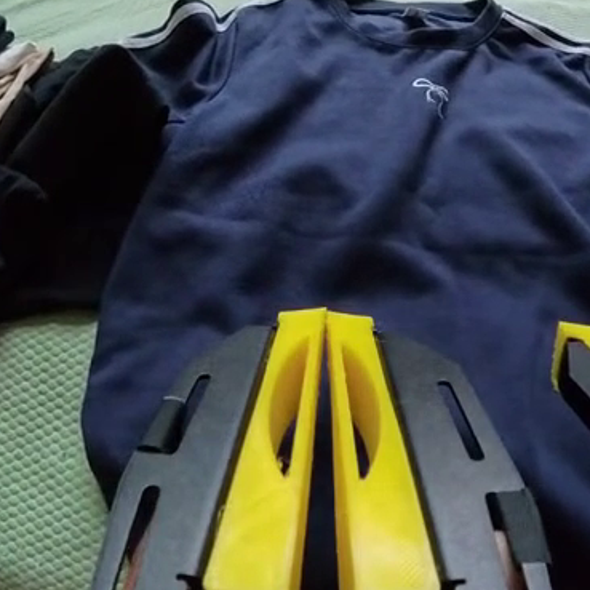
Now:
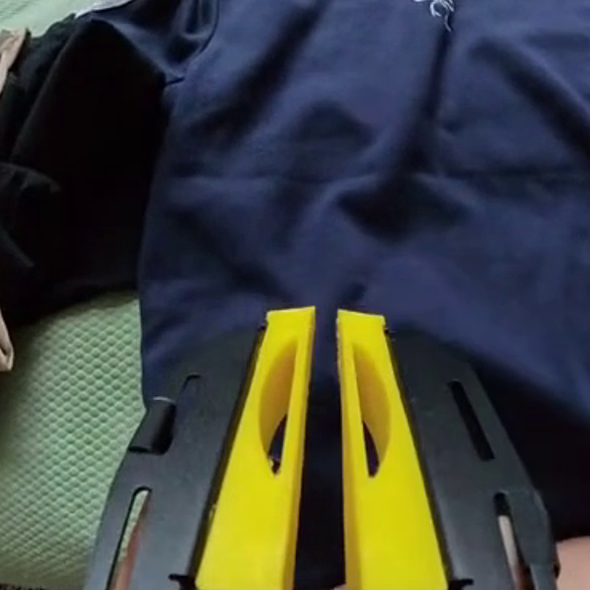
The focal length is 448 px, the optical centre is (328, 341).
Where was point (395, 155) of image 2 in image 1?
[374, 222]
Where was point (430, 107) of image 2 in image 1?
[413, 183]
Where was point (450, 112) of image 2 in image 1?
[431, 189]
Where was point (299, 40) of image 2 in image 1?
[301, 107]
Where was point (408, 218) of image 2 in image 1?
[380, 282]
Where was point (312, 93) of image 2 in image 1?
[304, 154]
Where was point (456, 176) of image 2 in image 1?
[431, 249]
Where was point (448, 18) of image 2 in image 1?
[442, 106]
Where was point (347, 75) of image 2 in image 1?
[340, 144]
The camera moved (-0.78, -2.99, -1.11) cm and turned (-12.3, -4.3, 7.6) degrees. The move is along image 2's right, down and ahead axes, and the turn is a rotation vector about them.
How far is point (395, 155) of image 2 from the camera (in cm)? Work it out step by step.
Match in image 1: (374, 222)
Lens distortion: too large to triangulate
Depth by eye ≈ 33.6 cm
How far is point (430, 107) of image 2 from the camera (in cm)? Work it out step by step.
Match in image 1: (413, 183)
Lens distortion: too large to triangulate
Depth by eye ≈ 34.6 cm
